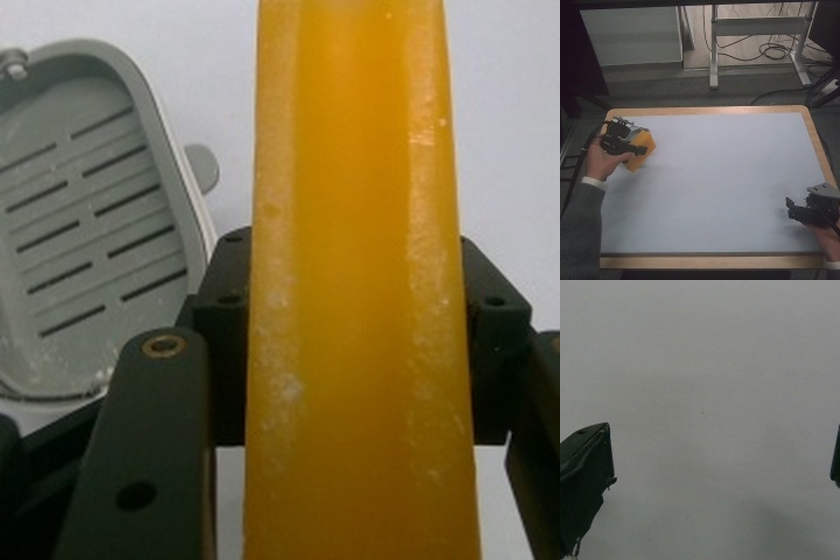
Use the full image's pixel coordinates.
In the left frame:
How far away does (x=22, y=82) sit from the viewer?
188mm

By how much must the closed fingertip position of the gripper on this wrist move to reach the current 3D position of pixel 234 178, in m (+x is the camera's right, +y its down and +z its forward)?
(-0.031, -0.040, 0.119)

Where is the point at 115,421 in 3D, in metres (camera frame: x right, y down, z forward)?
(-0.020, 0.017, 0.063)

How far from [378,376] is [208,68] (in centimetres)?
21.0

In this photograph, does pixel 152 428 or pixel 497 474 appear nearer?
pixel 152 428

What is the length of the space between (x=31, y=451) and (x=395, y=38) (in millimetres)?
82

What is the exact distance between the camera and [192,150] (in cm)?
17.8

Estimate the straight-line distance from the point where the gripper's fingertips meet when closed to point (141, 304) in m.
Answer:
0.087

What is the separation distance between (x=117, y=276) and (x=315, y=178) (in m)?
0.116

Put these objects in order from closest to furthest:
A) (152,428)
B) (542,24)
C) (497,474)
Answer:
(152,428), (497,474), (542,24)

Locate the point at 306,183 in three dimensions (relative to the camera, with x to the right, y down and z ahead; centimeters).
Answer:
(0.4, -1.5, 7.7)

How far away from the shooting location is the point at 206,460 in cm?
5.9

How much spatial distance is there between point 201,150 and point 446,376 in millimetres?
133

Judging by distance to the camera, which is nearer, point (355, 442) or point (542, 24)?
point (355, 442)

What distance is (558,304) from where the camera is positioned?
0.716 ft

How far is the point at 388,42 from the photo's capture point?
0.264 ft

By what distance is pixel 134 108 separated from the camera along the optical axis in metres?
0.185

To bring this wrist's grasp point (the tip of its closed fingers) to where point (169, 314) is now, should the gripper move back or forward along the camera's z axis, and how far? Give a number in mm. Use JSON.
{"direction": "forward", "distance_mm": 62}

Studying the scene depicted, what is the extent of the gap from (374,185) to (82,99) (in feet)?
0.502

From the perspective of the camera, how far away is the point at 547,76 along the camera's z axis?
255mm

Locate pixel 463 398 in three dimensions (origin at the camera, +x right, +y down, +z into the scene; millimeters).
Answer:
(26, 17, 70)

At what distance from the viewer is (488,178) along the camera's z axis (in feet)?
0.769

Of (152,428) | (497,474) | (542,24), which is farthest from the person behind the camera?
(542,24)

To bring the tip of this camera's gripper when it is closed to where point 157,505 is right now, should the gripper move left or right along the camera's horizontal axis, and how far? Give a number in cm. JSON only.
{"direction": "left", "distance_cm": 2.3}

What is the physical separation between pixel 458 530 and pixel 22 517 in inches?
2.17

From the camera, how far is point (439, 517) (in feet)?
0.217

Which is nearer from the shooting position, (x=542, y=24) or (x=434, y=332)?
(x=434, y=332)
